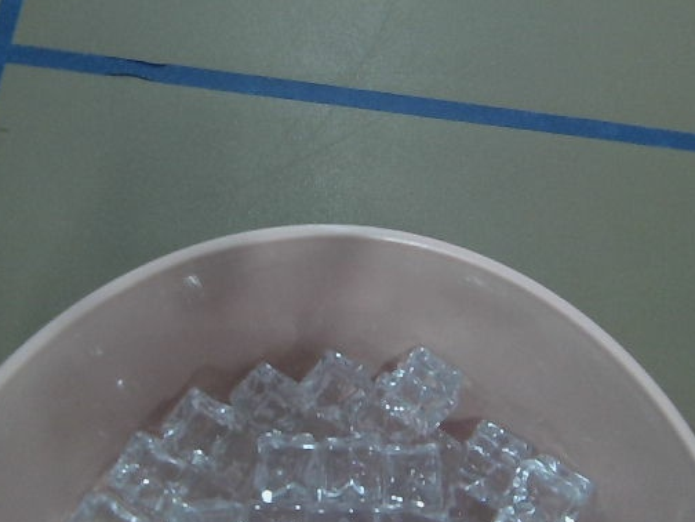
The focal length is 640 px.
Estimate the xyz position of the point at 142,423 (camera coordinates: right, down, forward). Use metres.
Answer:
(-0.066, 0.052, 0.204)

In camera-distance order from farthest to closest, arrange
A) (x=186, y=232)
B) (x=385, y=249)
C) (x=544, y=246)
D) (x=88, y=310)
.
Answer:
(x=544, y=246)
(x=186, y=232)
(x=385, y=249)
(x=88, y=310)

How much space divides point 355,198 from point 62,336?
0.155 m

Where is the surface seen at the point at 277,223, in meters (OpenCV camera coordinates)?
(-0.030, -0.016, 0.272)

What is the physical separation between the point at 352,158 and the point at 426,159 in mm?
34

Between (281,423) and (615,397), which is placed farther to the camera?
(281,423)

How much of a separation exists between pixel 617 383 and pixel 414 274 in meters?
0.061

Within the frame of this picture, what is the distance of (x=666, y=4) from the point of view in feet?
1.134

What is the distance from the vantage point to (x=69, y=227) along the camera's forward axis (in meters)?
0.259

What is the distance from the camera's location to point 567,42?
1.074ft

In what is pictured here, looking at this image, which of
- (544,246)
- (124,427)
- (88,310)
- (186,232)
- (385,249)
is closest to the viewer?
(88,310)

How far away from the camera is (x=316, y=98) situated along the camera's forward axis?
296mm

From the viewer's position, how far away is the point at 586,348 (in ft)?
0.560

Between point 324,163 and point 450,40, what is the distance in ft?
0.309

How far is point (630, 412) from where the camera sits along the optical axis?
6.69 inches

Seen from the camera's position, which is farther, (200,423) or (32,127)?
(32,127)

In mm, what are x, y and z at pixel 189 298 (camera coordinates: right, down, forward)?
(-43, 10, 175)

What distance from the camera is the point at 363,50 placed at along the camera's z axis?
0.308 metres

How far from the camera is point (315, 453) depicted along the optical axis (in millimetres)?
203

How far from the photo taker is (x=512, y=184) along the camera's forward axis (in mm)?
295

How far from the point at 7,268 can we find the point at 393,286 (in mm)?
162

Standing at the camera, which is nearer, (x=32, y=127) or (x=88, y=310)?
(x=88, y=310)

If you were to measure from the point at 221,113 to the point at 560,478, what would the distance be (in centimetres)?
20.2
